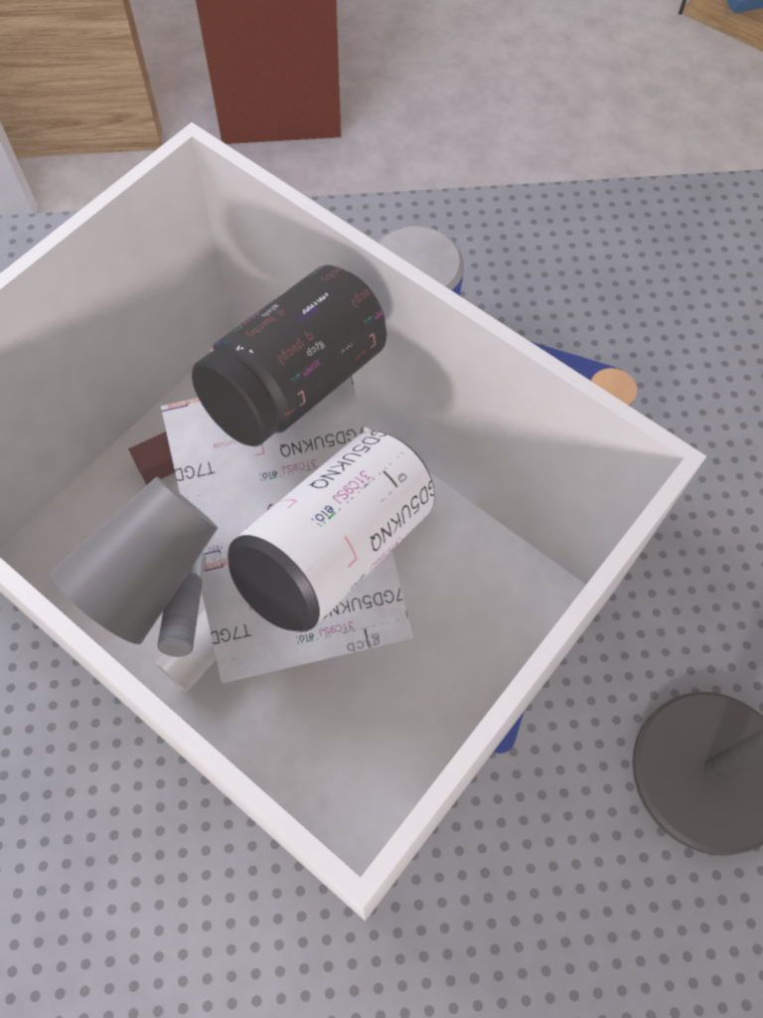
Assess if the battery @ (182, 614) is at a larger distance from the camera than the block @ (153, 457). Reply YES or NO.
NO.
how far between the jar @ (290, 355) and the battery @ (182, 614)
Measure in cm. Roughly is fine. Just the number.
17
What is the distance between pixel (162, 471) and pixel (85, 515), measured point to point, in cm? Roughly is fine. Just the number.
7
